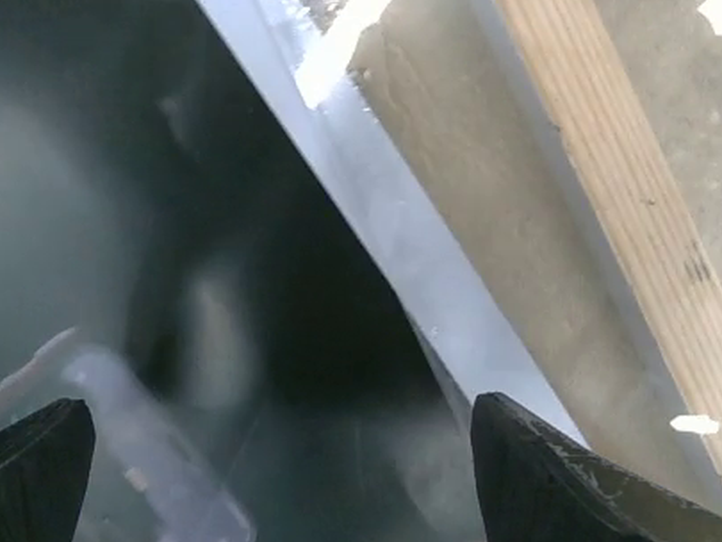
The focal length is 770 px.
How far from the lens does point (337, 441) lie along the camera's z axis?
171 millimetres

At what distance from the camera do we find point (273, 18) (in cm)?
15.2

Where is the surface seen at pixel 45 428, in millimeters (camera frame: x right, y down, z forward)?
(-50, 25, 119)

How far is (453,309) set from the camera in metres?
0.166

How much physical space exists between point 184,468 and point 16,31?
0.099 metres

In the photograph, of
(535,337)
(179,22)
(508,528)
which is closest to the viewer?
(508,528)

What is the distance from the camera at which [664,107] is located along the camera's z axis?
16.1 cm

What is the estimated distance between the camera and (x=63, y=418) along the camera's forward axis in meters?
0.127

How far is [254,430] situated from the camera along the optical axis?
0.170m

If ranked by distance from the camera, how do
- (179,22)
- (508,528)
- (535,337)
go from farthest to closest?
(535,337) > (179,22) > (508,528)

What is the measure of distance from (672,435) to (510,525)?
7.3cm

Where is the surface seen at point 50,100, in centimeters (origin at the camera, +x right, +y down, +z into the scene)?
(-6.3, -3.5, 15.3)

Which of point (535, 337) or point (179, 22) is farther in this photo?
point (535, 337)

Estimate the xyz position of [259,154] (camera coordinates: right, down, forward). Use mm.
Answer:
(-21, -24, 157)

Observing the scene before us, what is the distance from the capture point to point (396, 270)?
0.163m

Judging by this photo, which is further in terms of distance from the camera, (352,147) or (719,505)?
(719,505)

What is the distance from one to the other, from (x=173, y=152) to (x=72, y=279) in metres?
0.035

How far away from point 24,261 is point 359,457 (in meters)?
0.085

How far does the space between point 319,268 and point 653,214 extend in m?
0.071

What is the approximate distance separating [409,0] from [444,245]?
0.164 feet

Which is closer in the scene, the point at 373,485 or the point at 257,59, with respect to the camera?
the point at 257,59

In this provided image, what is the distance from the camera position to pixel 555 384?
0.173 m

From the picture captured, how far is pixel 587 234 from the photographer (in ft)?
0.545
